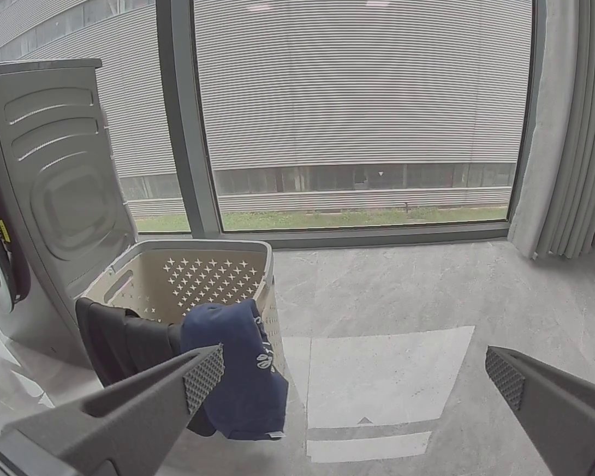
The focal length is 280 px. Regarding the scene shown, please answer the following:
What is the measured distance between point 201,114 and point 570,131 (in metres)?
1.441

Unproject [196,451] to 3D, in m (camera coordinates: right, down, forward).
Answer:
(-0.241, 0.482, 0.559)

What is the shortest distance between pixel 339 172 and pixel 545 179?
2.728 ft

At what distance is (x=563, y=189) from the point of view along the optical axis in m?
0.771

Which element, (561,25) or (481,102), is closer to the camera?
(561,25)

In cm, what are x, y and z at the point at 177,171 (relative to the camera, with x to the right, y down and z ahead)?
(-47.5, -25.2, 107.4)

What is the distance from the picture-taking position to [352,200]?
4.041ft

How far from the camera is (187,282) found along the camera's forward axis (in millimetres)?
741

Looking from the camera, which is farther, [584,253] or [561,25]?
[584,253]

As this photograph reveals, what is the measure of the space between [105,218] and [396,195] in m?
1.107

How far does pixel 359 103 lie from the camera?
1020 millimetres

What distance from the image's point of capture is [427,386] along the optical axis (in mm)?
628

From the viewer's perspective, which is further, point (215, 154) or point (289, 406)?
point (215, 154)

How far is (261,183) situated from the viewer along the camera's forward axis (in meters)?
1.232

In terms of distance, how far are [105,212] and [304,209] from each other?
78.4 centimetres

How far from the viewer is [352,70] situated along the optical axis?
3.147 feet

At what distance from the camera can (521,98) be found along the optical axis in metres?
0.903
